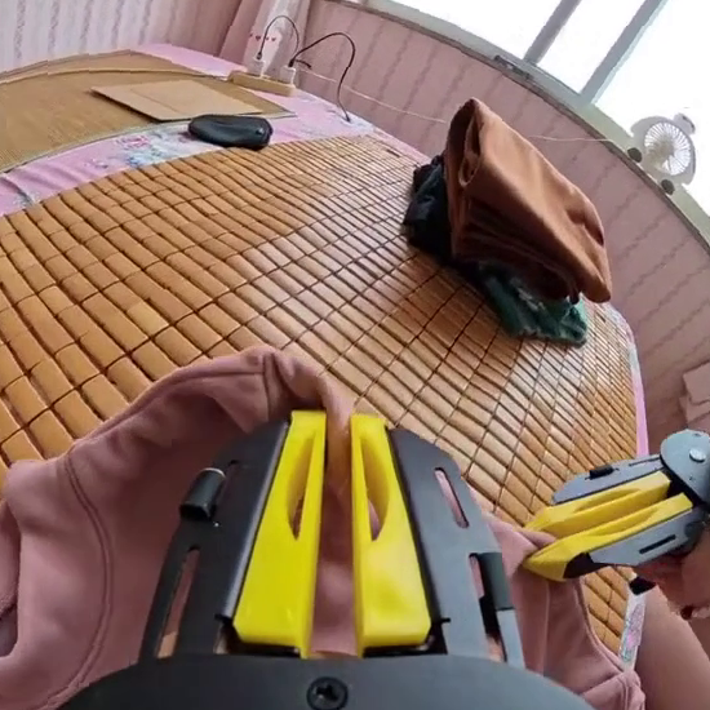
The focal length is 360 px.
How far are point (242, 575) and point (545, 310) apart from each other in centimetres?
52.7

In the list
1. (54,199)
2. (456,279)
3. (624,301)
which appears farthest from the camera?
(624,301)

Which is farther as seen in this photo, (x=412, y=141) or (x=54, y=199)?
(x=412, y=141)

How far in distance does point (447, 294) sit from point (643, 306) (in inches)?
48.14

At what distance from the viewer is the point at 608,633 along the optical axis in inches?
9.24

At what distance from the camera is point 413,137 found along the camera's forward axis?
1.288m

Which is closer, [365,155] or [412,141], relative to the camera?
[365,155]

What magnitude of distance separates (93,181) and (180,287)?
23.1 centimetres

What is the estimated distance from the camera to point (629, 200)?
1.014 metres

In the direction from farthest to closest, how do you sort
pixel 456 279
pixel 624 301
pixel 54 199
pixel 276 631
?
pixel 624 301 → pixel 456 279 → pixel 54 199 → pixel 276 631

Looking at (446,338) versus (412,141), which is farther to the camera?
(412,141)

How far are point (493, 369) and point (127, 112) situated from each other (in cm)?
72.8

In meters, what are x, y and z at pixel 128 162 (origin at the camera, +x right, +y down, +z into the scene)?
(-0.295, -0.269, 0.399)

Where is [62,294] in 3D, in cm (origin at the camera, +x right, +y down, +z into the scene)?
(-23.8, -5.8, 24.2)

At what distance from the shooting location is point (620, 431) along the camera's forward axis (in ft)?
1.488

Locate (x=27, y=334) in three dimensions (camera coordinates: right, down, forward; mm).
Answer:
(-244, -25, 208)

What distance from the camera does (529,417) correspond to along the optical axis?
0.373 m

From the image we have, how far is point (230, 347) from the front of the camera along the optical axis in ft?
0.900

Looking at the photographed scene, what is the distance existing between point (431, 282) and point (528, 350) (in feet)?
0.517

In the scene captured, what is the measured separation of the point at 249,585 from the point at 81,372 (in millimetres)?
230

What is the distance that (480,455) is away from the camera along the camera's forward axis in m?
0.309

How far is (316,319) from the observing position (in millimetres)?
334

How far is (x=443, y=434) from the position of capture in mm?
307
